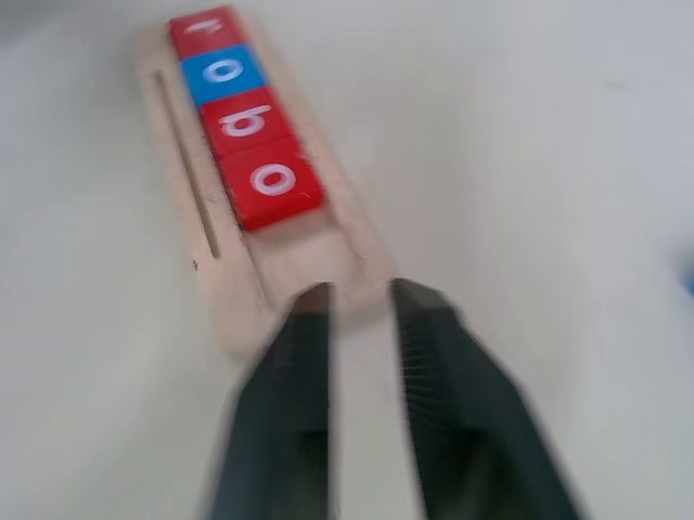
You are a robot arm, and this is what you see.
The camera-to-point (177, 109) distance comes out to 7 inches.
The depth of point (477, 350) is 3 inches.
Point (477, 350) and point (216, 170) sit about 5 inches from each other.
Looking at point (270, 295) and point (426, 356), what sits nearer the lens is point (426, 356).
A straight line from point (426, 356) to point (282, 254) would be 3 inches long.
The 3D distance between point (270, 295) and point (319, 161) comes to 2 inches.
